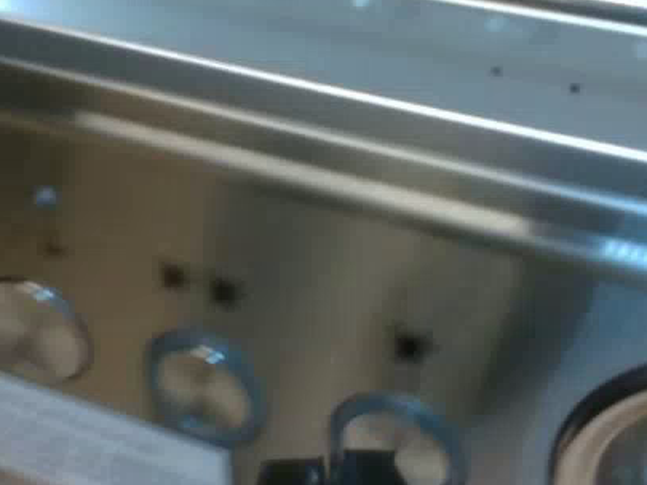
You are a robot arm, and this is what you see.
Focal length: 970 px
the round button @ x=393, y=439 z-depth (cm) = 13
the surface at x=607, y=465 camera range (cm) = 12
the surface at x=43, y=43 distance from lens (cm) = 13
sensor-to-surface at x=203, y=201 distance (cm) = 13
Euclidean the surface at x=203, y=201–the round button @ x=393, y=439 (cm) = 4
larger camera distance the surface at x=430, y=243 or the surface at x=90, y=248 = surface at x=90, y=248
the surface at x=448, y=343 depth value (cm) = 12
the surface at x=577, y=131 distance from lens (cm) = 11
